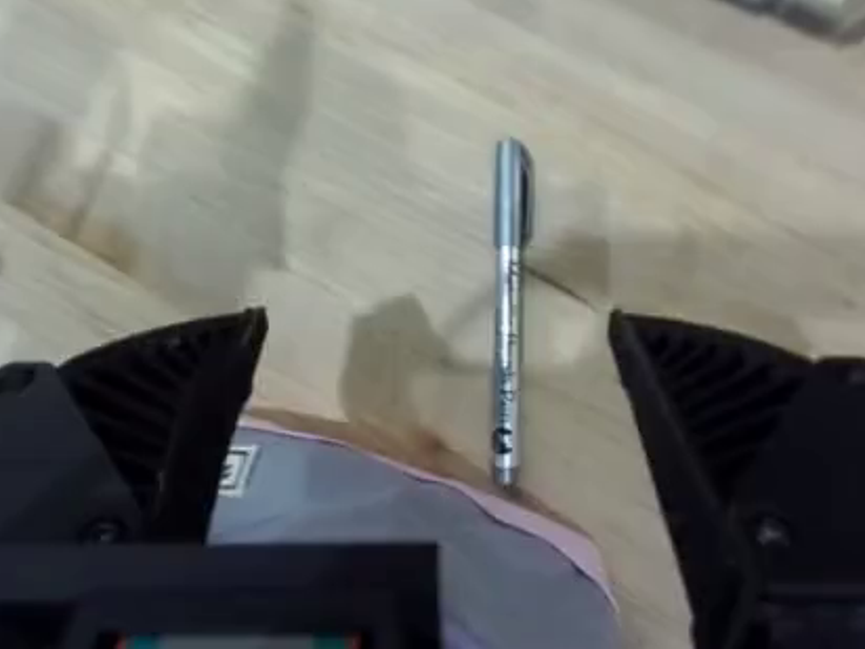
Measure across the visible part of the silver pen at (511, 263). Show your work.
Real size ~ 14.2 cm
Opposite edges: (510, 486), (513, 139)
Size in the image = sqrt((513 - 510)**2 + (486 - 139)**2) = 347 px
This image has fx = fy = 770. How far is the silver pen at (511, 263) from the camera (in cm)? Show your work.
Distance = focal length * real size / size in the image = 770 * 14.2 / 347 = 31.5 cm
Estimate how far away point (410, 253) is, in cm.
33.3
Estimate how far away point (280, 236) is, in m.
0.34
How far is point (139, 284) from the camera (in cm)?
35.5
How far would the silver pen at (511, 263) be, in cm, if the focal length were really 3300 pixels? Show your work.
Distance = focal length * real size / size in the image = 3300 * 14.2 / 347 = 135.0 cm
